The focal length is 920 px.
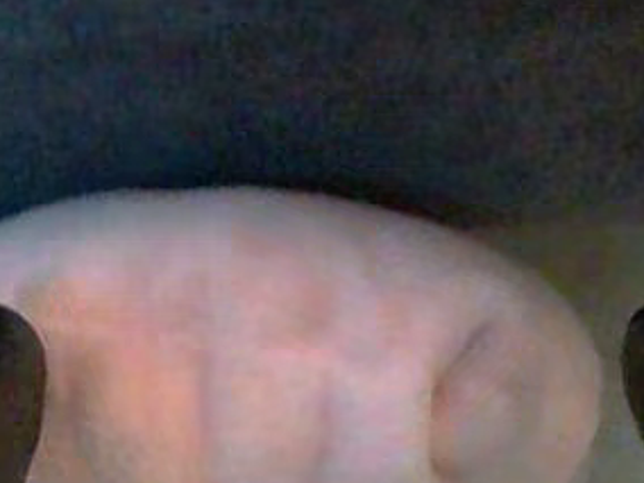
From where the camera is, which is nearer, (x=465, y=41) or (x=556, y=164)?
(x=465, y=41)

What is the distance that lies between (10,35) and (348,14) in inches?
1.53

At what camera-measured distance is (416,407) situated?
108mm

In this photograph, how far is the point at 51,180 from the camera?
127mm

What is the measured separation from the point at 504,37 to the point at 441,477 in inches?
2.09

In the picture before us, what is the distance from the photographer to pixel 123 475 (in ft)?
0.352

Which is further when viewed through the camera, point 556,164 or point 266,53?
point 556,164

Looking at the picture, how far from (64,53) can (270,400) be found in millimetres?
48

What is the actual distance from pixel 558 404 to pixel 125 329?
5.9 cm

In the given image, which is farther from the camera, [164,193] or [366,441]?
[164,193]

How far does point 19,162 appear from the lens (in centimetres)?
12.4

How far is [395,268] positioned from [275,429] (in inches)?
1.05

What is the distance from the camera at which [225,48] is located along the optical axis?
10.7 cm

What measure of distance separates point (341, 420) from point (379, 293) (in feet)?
0.057

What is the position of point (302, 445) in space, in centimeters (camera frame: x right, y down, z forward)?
(-0.2, 2.4, 10.6)

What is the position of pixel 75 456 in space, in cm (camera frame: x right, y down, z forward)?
(-3.0, 2.6, 10.7)

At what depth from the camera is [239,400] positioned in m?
0.108

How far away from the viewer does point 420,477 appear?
0.110 metres

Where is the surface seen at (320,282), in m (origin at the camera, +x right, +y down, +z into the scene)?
(0.000, 0.005, 0.114)

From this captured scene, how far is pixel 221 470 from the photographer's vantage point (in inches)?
4.24

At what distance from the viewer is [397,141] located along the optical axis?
0.124m
